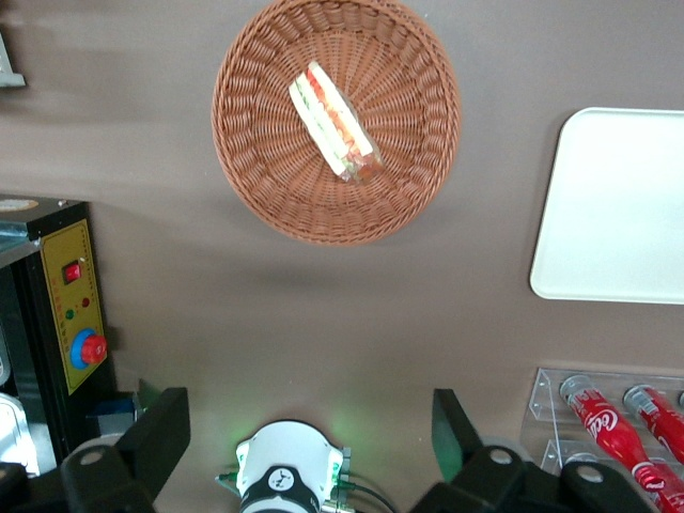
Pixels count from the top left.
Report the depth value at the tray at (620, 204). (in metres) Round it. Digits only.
0.57
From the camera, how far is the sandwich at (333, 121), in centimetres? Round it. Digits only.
44
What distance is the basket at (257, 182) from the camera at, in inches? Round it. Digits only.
21
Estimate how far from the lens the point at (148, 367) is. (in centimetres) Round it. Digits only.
68
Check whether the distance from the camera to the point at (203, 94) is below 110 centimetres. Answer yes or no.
Yes.
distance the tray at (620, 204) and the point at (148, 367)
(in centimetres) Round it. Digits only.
76
